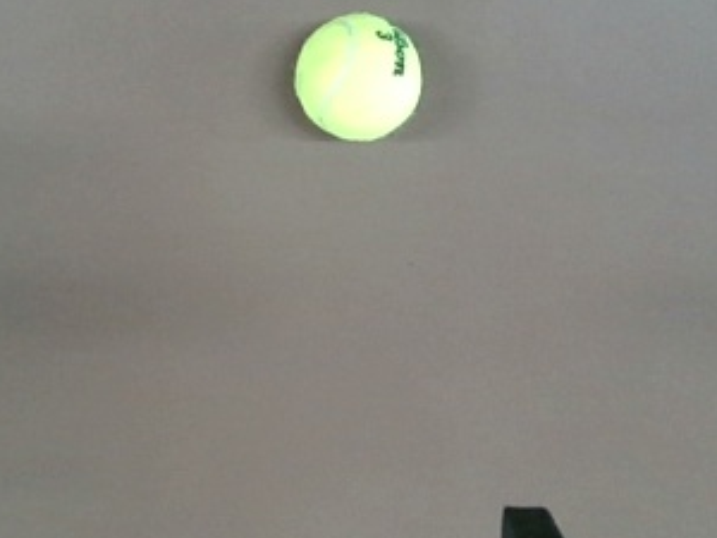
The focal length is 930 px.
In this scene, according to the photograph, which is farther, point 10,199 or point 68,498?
point 68,498

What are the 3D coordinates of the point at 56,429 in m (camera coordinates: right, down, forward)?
(-0.191, 0.100, 0.582)

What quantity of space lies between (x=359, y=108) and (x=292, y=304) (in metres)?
0.140

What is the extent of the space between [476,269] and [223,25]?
0.207 m

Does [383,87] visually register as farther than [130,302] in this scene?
No

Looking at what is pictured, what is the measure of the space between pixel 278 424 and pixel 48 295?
6.40 inches

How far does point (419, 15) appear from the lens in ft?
1.689

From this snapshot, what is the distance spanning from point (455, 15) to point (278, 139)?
0.123m

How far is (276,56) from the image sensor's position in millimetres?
518

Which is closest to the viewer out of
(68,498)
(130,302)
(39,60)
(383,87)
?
(383,87)

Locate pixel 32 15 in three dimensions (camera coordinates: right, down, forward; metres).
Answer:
(-0.185, -0.144, 0.503)

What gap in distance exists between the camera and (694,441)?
1.975 ft

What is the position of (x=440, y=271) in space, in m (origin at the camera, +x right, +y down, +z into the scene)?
(0.048, 0.000, 0.562)

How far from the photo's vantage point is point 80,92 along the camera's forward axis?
0.518 meters

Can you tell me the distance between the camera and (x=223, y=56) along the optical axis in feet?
1.695

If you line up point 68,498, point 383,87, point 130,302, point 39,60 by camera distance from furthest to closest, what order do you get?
1. point 68,498
2. point 130,302
3. point 39,60
4. point 383,87

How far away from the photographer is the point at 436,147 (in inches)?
21.21

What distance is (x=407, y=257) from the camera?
558 mm

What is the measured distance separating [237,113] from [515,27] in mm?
165

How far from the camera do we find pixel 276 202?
54.5 cm

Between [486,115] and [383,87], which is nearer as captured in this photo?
[383,87]

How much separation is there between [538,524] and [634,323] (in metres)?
0.450

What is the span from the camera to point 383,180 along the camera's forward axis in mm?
543
